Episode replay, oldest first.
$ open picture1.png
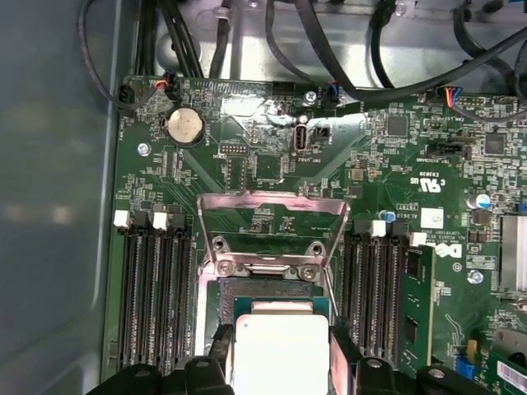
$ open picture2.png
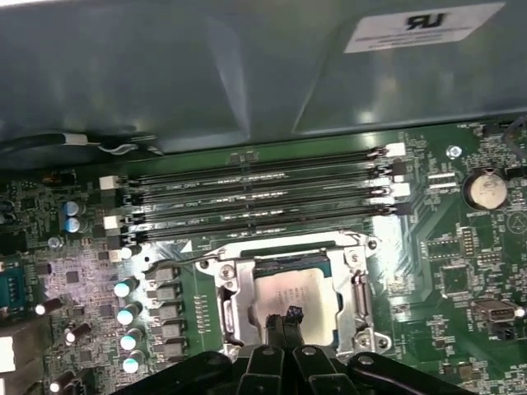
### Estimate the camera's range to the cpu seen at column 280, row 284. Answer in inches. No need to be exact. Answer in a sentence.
The camera is separated from the cpu seen at column 280, row 284 by 7 inches.

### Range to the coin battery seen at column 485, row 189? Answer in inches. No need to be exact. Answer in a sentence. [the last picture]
Measured from the camera, the coin battery seen at column 485, row 189 is 7 inches away.

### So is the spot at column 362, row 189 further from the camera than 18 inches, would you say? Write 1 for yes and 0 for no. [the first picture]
0

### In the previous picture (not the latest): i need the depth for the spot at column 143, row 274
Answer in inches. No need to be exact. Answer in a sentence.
The camera depth at the spot at column 143, row 274 is 7 inches.

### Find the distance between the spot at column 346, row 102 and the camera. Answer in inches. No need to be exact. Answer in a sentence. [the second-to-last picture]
From the lens, the spot at column 346, row 102 is about 8 inches away.

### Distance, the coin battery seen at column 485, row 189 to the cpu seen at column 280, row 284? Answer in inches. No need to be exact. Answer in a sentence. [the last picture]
As the crow flies, the coin battery seen at column 485, row 189 to the cpu seen at column 280, row 284 is 5 inches.

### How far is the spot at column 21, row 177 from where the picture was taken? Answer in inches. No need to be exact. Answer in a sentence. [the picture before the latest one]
The camera sees the spot at column 21, row 177 at a depth of 5 inches.

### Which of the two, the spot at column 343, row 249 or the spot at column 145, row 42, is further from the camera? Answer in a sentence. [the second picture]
Between the spot at column 343, row 249 and the spot at column 145, row 42, the object deeper in the scene is the spot at column 343, row 249.

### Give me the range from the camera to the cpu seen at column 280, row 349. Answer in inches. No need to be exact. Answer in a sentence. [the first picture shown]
The cpu seen at column 280, row 349 lies at roughly 6 inches from the camera.

